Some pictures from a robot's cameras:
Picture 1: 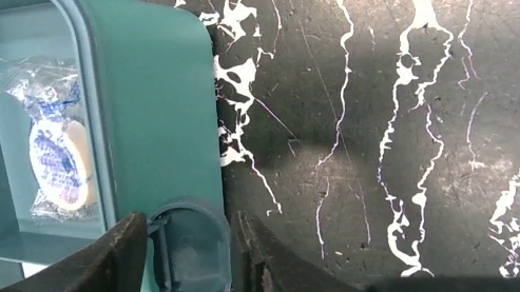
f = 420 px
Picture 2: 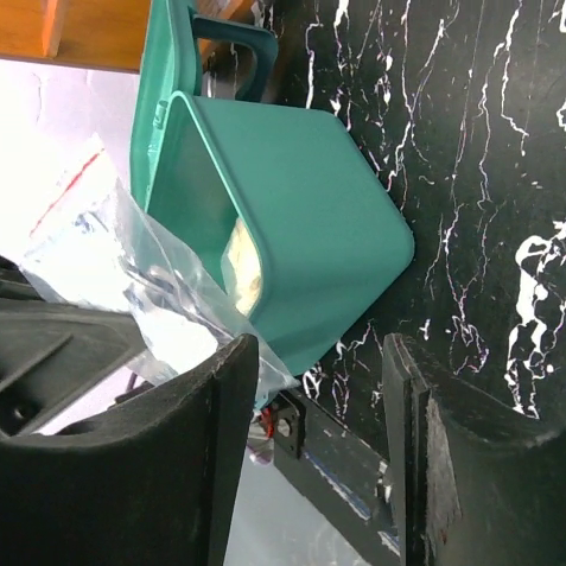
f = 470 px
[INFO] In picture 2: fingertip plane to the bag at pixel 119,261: 3.6 cm.
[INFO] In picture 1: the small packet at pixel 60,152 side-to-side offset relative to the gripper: 4.8 cm to the left.
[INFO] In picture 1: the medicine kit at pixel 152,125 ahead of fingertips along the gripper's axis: 4.7 cm.
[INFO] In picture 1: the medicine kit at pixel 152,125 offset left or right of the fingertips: 1.6 cm to the left.
